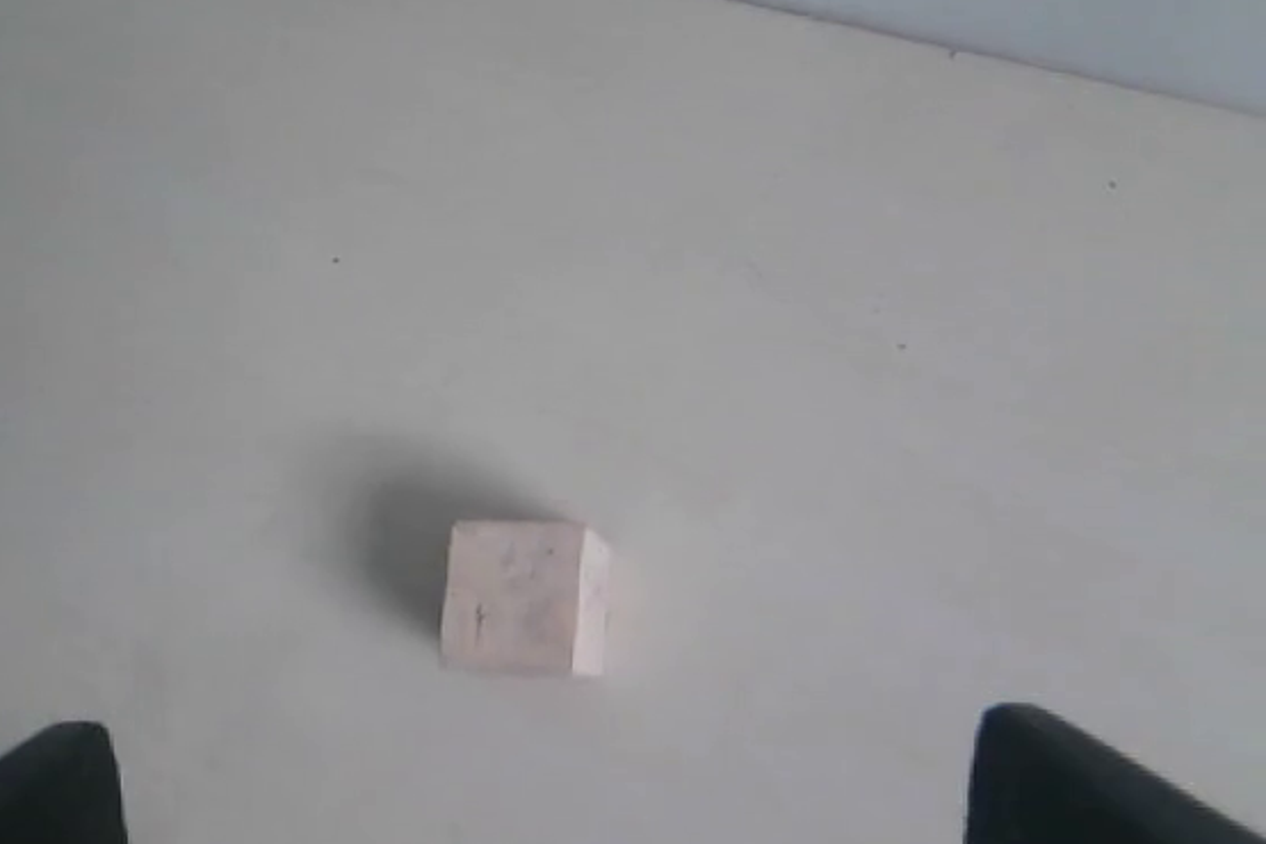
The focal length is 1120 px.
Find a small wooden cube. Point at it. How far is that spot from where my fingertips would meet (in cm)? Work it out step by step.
Where the fingertips would meet: pixel (546, 798), depth ≈ 12.0 cm
Small wooden cube: pixel (528, 582), depth ≈ 31.7 cm
Ahead = object depth - fingertip depth = 31.7 - 12.0 = 19.7 cm
Right of the fingertips ≈ -0.3 cm
Down from the fingertips ≈ -0.6 cm
Distance = sqrt(ahead^2 + right^2 + down^2) = sqrt(19.7^2 + (-0.3)^2 + (-0.6)^2) = 19.7 cm
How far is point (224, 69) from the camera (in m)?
0.447
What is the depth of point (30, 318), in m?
0.439
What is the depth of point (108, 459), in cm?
41.3
